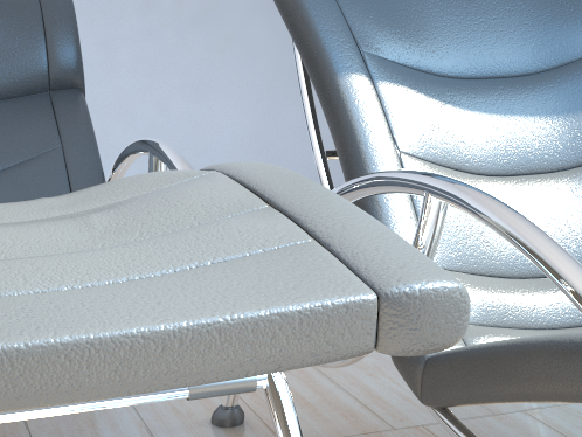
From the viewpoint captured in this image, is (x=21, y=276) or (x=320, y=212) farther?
(x=320, y=212)

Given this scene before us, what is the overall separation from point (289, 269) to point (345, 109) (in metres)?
0.99

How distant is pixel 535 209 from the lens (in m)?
1.77

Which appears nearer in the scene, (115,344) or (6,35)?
(115,344)

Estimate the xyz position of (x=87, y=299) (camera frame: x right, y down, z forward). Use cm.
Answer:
(-14, 6, 70)

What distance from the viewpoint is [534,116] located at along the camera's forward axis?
6.10ft

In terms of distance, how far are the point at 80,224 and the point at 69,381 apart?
1.06ft

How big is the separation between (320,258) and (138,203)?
27 centimetres

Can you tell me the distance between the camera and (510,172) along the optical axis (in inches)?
71.0

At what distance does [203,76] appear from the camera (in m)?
4.34

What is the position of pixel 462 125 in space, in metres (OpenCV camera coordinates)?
(0.29, -0.16, 1.80)

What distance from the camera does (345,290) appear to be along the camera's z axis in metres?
0.69

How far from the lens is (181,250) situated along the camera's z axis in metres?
0.80

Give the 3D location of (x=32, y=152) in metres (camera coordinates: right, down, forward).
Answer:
(-0.53, -0.14, 2.10)

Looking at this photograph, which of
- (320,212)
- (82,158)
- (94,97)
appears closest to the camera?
(320,212)

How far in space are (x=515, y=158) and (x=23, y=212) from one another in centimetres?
102

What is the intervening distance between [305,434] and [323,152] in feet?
2.28

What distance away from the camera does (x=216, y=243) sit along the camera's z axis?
0.81 m

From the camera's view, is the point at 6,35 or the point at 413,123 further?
the point at 6,35

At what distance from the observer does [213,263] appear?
30.7 inches

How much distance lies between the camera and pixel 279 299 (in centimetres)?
67

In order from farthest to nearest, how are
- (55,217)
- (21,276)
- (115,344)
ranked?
(55,217)
(21,276)
(115,344)

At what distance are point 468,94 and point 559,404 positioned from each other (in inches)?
35.1
